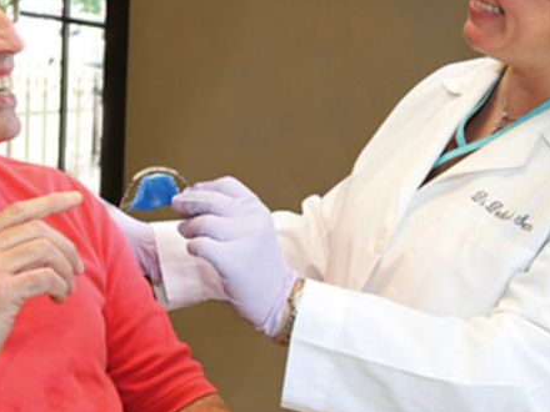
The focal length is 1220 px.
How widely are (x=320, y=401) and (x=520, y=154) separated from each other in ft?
1.26

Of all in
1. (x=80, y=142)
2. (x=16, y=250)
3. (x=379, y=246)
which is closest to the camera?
(x=16, y=250)

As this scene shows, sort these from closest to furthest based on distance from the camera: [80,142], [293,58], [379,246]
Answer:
[379,246]
[293,58]
[80,142]

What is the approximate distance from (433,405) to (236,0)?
1479mm

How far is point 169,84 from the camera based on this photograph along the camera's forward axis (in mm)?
2816

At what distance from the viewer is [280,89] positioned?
2.57 m

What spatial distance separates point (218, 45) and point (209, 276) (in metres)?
1.06

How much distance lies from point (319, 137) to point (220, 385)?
0.66 m

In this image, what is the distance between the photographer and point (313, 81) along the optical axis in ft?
8.22

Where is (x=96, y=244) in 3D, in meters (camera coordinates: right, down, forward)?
(-0.24, 0.05, 1.68)

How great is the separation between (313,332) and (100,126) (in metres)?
1.93

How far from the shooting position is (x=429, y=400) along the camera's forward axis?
1.34m

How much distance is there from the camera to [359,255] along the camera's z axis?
1.58 m

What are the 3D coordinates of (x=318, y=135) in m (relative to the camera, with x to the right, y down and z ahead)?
(0.09, -0.15, 2.52)

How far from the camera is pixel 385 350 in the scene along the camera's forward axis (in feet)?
4.42

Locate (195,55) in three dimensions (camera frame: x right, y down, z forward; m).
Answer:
(-0.18, -0.34, 2.74)

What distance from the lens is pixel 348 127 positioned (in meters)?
2.46

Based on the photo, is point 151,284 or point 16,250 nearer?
point 16,250

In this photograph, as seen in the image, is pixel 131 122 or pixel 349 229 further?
pixel 131 122

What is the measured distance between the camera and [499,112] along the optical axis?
161 cm

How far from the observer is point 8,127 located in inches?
59.2

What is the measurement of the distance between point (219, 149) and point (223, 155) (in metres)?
0.02

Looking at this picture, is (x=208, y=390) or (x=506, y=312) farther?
(x=208, y=390)
